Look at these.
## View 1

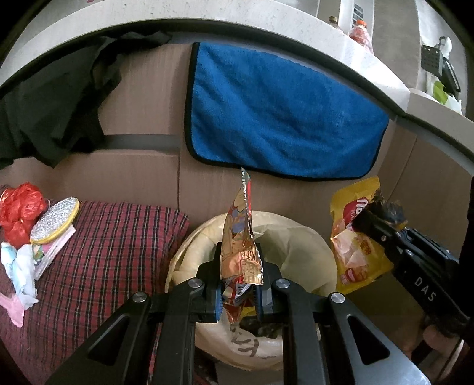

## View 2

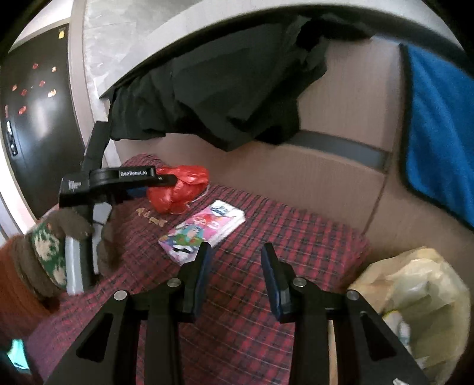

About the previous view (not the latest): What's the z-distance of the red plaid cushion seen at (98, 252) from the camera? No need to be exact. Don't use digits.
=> nineteen centimetres
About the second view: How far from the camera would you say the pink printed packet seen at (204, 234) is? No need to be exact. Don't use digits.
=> twenty-two centimetres
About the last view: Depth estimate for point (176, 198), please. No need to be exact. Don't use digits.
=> twenty-seven centimetres
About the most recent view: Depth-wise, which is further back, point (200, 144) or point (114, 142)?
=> point (114, 142)
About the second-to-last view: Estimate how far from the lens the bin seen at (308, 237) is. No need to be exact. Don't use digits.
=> twenty-eight centimetres
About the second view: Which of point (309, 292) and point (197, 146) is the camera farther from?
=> point (197, 146)
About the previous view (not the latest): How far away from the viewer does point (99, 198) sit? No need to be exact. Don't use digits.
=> twenty-six centimetres
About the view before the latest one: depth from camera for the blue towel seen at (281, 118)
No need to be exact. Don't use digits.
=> twenty-two centimetres
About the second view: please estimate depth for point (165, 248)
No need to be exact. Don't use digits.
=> twenty-one centimetres
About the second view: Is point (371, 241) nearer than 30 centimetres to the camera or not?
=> yes
